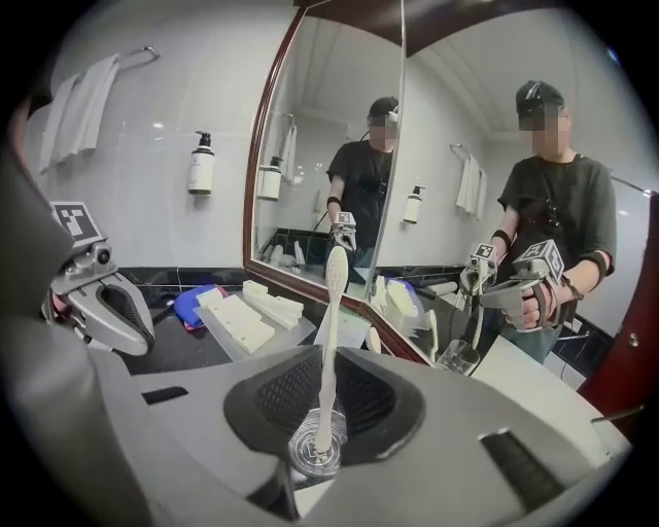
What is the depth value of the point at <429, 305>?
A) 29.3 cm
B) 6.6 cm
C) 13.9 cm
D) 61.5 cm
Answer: D
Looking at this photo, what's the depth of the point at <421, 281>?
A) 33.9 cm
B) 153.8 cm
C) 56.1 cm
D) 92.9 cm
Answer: D
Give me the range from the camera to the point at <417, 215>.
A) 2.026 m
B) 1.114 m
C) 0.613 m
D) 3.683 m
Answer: C
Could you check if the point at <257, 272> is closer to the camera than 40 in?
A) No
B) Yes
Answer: B
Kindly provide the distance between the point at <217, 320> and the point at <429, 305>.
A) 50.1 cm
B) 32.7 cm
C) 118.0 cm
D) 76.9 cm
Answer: D
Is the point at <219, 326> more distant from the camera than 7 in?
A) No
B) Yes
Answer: B
